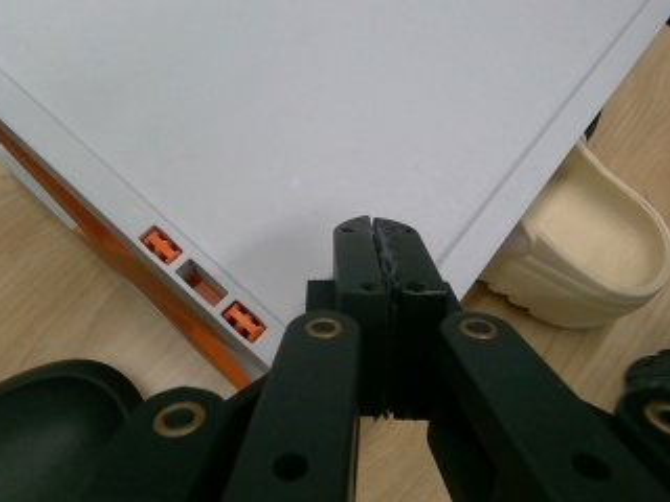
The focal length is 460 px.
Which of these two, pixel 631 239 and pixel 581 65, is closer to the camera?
pixel 581 65

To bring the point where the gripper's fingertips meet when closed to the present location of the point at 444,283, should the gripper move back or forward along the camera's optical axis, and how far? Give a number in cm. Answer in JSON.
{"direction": "back", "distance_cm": 3.1}

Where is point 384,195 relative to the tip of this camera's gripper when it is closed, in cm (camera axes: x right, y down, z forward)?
(0.5, -1.7, 1.2)

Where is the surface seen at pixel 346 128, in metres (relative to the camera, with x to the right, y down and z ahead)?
(0.003, -0.035, 0.130)

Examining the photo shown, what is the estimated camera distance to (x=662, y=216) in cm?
35.3

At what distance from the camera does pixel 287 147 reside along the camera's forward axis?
0.409 feet

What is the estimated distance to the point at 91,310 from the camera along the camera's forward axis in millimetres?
261

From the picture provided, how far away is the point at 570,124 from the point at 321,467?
0.136 metres

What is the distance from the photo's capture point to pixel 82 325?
0.257 meters

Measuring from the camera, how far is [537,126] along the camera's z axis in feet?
0.463

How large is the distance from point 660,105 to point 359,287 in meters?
0.445

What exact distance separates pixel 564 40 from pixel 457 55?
0.042 metres

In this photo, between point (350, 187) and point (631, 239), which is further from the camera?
point (631, 239)

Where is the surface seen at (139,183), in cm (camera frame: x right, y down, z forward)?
(-4.9, -1.7, 11.3)

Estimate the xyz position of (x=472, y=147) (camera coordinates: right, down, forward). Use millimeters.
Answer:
(40, -31, 135)

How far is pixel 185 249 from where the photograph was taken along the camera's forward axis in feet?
0.348

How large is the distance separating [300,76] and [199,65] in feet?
0.095

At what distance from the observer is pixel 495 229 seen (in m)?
0.124

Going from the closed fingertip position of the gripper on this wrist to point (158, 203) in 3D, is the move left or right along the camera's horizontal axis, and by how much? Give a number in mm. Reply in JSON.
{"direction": "left", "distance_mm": 52}

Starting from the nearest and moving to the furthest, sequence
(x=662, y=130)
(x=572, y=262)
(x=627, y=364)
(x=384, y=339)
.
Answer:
(x=384, y=339)
(x=572, y=262)
(x=627, y=364)
(x=662, y=130)

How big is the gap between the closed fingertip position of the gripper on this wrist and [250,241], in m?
0.029

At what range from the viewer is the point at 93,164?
11.1 centimetres

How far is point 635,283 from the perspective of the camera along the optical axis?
25.2 cm

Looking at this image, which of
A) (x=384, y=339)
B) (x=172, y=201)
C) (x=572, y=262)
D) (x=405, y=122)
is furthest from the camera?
(x=572, y=262)

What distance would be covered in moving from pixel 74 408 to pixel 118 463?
199mm

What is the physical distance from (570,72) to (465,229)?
75 mm
